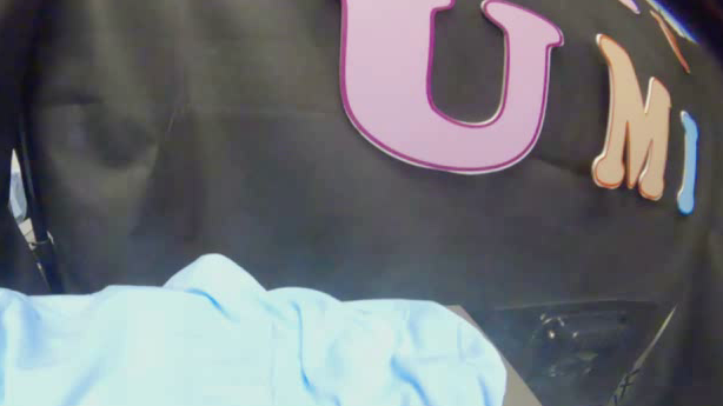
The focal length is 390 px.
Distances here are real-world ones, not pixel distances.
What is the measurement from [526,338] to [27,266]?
0.52 meters

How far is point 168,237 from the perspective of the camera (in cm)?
40.3

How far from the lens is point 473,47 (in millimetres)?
423

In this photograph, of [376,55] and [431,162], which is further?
[431,162]

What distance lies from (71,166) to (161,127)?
4.18 inches

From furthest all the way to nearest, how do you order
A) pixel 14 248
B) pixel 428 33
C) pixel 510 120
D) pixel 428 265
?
1. pixel 428 265
2. pixel 510 120
3. pixel 428 33
4. pixel 14 248

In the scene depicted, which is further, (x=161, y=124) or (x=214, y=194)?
(x=214, y=194)

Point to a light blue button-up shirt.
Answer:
[221, 377]

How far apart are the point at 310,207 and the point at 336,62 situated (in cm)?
19.7

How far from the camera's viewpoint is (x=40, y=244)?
0.32 m

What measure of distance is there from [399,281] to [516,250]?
0.622 feet

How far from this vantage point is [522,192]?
50.8 centimetres

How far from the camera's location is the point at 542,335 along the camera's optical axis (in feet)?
1.13

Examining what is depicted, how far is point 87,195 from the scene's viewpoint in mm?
336

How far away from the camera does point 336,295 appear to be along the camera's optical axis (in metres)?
0.51

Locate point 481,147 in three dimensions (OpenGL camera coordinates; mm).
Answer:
(153, 85, -470)

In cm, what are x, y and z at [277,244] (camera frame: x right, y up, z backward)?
(-10.2, -5.7, -46.0)

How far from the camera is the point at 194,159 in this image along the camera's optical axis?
38.9cm
